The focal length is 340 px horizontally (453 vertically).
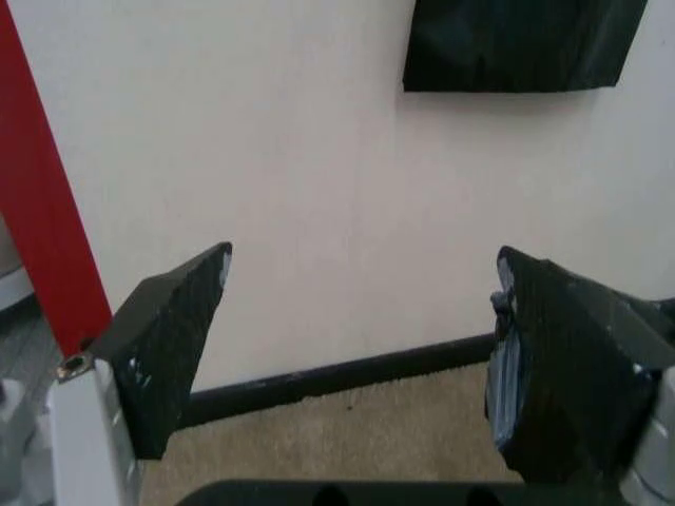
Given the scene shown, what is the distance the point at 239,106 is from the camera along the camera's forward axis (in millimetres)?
389

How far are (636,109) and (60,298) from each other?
0.960 m

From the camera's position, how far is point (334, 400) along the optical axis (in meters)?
0.625

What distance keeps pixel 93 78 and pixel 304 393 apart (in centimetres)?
46.0

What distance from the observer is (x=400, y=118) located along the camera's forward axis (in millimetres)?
440

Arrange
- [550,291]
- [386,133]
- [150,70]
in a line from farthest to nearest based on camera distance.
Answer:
[386,133] > [150,70] > [550,291]

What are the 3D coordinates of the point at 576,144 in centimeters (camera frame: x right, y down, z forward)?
(36.9, -12.6, 52.0)

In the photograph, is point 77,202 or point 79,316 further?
point 79,316

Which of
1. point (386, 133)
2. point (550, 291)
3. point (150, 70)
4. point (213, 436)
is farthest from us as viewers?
point (213, 436)

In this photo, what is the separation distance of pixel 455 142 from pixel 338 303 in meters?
0.251

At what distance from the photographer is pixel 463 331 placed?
65.7 cm

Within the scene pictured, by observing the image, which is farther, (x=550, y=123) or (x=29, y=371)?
(x=29, y=371)

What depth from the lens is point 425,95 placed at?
0.434 meters

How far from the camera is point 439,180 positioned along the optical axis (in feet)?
1.623

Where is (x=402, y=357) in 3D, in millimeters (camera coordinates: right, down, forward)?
(126, 146, 645)

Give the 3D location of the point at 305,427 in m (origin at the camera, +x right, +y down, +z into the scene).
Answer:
(-0.052, 0.223, 0.587)

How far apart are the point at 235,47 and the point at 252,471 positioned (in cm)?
45.1

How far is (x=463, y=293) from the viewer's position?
610 mm

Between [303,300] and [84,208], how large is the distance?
295mm

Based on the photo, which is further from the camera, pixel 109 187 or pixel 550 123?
pixel 550 123

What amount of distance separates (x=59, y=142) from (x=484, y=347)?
0.711 metres

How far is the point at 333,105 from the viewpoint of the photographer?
41.4 centimetres

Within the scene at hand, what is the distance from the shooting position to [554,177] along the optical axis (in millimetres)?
538
